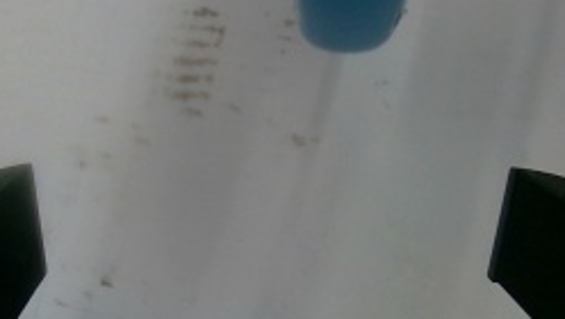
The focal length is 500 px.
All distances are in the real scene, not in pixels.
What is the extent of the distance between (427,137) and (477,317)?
10.1cm

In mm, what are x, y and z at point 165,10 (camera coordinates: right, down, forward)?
(-78, -98, 319)

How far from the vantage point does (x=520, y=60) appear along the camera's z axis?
30.2cm

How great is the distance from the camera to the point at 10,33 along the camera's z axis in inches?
12.75

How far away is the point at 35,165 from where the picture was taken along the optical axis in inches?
12.02

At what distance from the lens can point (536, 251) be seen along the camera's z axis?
9.1cm

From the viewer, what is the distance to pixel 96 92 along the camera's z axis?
312 mm

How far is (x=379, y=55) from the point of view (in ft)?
1.007

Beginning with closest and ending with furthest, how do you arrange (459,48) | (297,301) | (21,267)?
1. (21,267)
2. (297,301)
3. (459,48)

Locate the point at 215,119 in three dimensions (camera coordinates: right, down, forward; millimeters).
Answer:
(-42, -25, 304)

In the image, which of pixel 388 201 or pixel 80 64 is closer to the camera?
pixel 388 201

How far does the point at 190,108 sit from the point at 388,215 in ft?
0.441

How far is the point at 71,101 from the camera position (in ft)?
1.023

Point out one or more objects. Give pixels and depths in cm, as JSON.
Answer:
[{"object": "mat", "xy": [17, 33], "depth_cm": 32.3}]

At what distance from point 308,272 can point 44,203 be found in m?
0.171

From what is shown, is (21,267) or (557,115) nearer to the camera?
(21,267)

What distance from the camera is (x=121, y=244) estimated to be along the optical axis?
293 mm

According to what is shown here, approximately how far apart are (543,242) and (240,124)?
228mm
